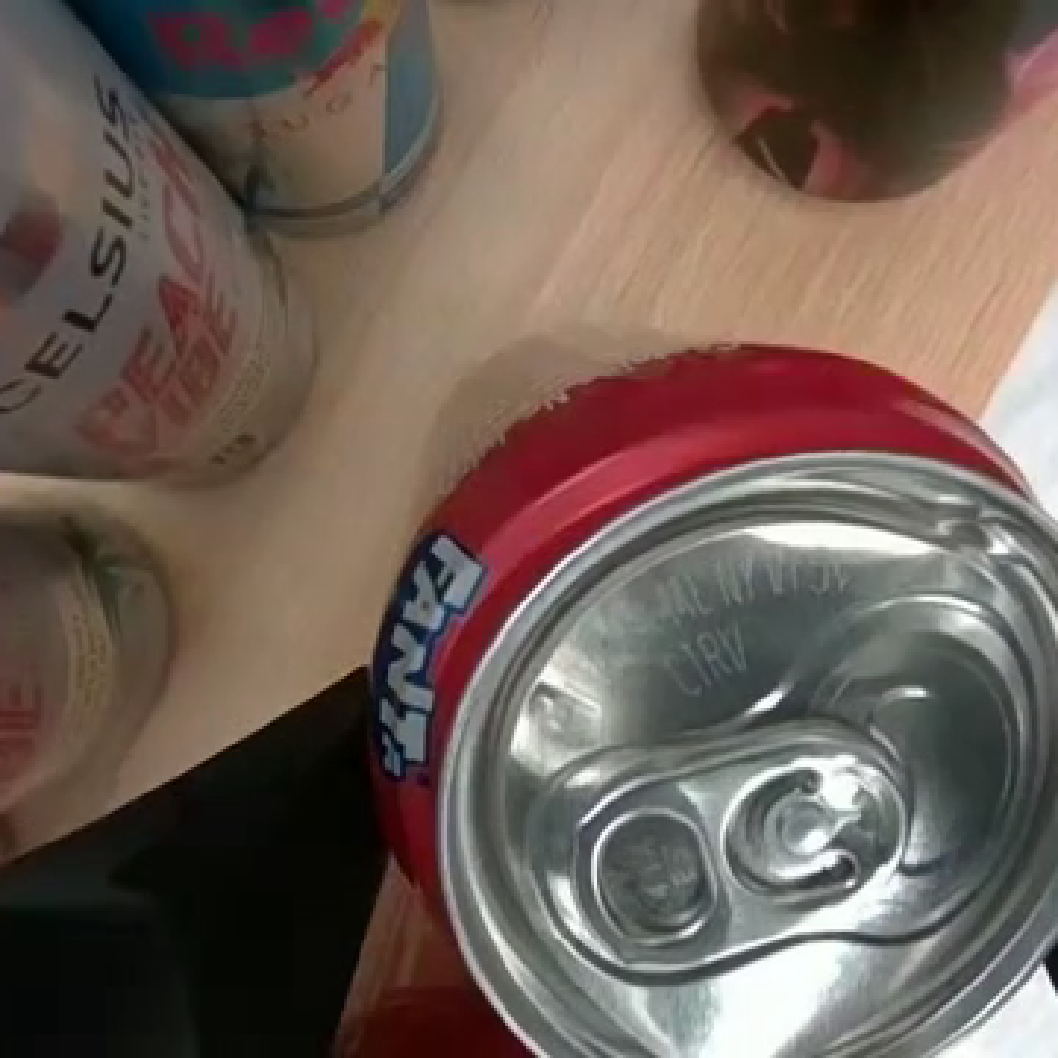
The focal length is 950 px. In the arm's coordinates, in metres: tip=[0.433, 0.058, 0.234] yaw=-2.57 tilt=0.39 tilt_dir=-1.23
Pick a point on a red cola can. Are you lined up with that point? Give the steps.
Red cola can: pixel (747, 662)
Going straight down, the gripper lands at: (672, 703)
Gap right in the picture ≈ 0.000 m
Gap up in the picture ≈ 0.009 m
Picture right, in the arm's axes = (cos(yaw), sin(yaw)) = (cos(-2.57), sin(-2.57)) = (-0.841, -0.541)
Picture up, in the arm's axes = (-sin(yaw), cos(yaw)) = (0.541, -0.841)
Move = gap right · picture right + gap up · picture up = 0.000 · (-0.841, -0.541) + 0.009 · (0.541, -0.841) = (0.005, -0.008) m
Goal = tip + move = (0.433, 0.058) + (0.005, -0.008) = (0.438, 0.050) m
Length of the move = √(0.005² + (-0.008)²) = 0.009 m
Lined up (within 0.02 m)? 0.009 < 0.02, so yes
